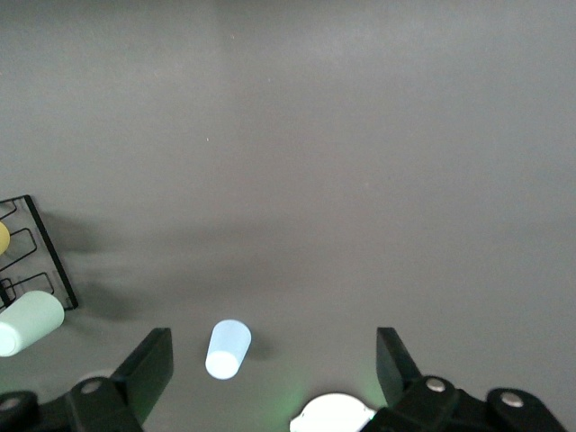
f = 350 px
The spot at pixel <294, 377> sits 0.702 meters from the camera.
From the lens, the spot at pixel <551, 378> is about 0.681 meters away.
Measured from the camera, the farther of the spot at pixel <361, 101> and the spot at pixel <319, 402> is the spot at pixel <319, 402>.
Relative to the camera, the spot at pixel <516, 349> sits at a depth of 0.664 meters.
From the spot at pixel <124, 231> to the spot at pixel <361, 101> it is 0.460 meters.
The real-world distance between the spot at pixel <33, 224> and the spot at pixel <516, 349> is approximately 0.928 meters.
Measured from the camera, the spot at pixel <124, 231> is 0.616 meters away.
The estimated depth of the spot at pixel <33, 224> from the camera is 0.618 meters.
